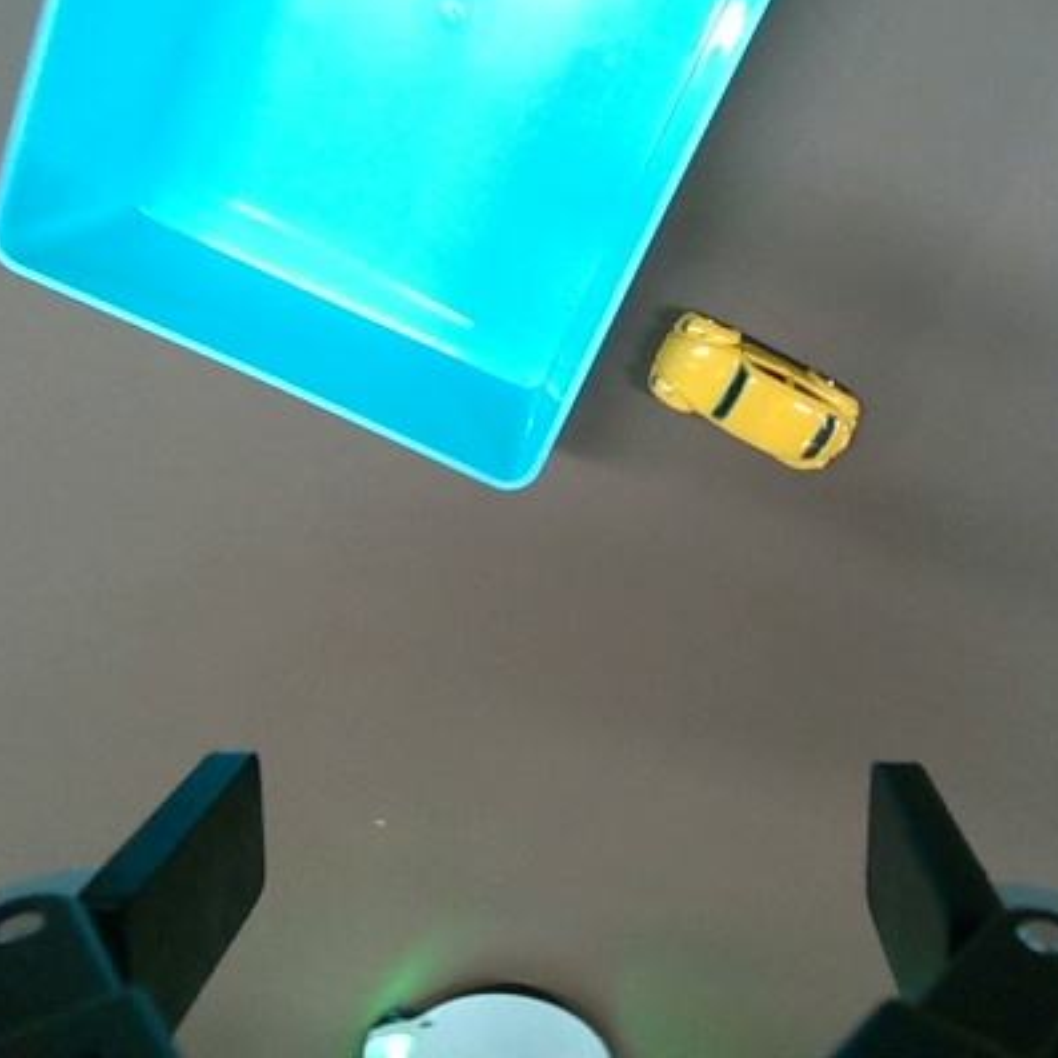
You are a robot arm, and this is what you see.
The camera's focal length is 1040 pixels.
How far should the jaws open to grab the car? Round it. Write numbers in words.

five centimetres

What length does the car have? Round it. Write numbers in words.

ten centimetres

Depth reading at the bin? Round it. Write numbers in words.

forty-seven centimetres

What's the depth of the car in this frame? Round it. Write numbers in words.

forty-nine centimetres

Estimate how far the bin at column 291, row 339 lies from the car at column 755, row 393 in the physical scene. Round it. Write numbers in words.

twenty-two centimetres

